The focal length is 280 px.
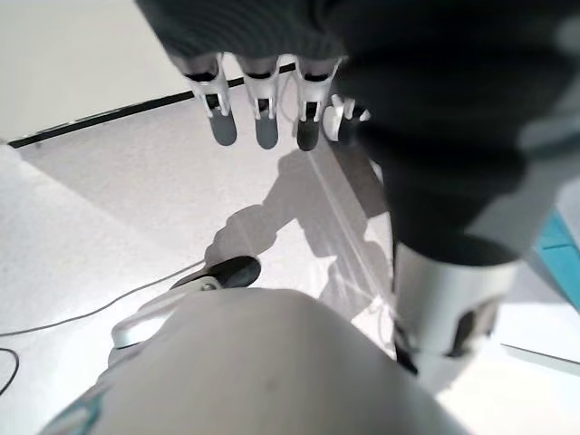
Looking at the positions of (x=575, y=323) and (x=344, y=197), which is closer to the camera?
(x=575, y=323)

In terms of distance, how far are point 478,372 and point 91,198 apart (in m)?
0.952

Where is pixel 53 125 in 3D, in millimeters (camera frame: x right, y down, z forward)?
(-476, -235, 573)

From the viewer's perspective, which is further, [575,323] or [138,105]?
[138,105]

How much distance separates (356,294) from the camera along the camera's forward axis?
66.1cm

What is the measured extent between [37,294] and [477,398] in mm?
960

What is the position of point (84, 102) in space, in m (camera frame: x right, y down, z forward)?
(-0.397, -0.272, 0.553)

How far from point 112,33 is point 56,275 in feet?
1.428

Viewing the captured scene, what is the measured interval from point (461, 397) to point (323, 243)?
0.481m

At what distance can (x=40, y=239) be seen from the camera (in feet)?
1.766

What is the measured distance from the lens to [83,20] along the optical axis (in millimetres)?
414

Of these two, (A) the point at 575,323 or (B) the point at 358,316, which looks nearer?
(A) the point at 575,323

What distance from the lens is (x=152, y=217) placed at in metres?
0.595

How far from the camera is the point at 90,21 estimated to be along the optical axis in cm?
42.0

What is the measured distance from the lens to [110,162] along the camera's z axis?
1.955 feet

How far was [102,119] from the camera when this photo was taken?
23.71 inches

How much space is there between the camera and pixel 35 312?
1.695 feet

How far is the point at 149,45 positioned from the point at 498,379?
102.8 cm

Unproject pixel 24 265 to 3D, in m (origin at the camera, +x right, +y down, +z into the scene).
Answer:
(-0.490, 0.045, 0.524)

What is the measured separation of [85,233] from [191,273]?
218 mm

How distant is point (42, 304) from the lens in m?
0.521
